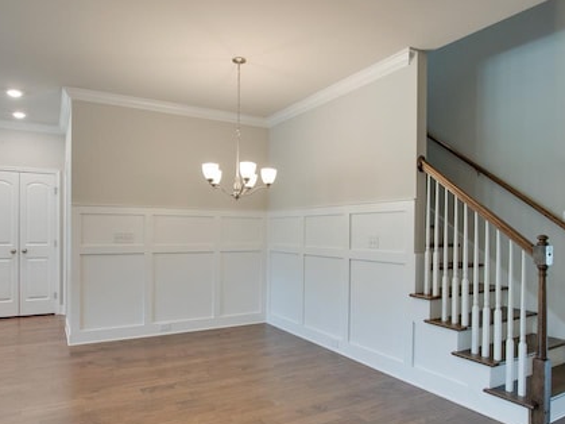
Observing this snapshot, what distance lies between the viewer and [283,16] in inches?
116

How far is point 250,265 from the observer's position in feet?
17.7

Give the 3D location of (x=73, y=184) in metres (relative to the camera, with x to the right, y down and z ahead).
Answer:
(-2.32, -0.30, 4.34)

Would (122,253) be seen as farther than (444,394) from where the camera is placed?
Yes

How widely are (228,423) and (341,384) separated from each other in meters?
1.13

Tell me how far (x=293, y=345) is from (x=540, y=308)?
2.57m

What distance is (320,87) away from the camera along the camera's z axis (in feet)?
14.4

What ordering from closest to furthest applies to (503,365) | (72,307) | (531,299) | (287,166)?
(503,365), (531,299), (72,307), (287,166)

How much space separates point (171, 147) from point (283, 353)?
9.20ft

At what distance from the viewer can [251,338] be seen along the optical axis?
15.2 ft

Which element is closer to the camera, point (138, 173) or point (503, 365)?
point (503, 365)

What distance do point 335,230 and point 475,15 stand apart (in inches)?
89.3

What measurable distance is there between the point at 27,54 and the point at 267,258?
3.50 meters

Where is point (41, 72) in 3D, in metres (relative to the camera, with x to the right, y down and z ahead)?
(-2.39, -1.37, 3.93)

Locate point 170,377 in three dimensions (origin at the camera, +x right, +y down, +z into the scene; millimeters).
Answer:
(-990, 1462, 3381)

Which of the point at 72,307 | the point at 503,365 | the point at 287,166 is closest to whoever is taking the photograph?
the point at 503,365

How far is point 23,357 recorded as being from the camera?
3.84 m

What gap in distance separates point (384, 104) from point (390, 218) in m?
1.06

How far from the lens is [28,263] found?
223 inches

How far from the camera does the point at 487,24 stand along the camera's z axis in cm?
307

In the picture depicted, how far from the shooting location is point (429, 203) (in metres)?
3.53

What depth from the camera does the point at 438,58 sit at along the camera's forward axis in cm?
457

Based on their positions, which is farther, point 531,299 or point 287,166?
point 287,166
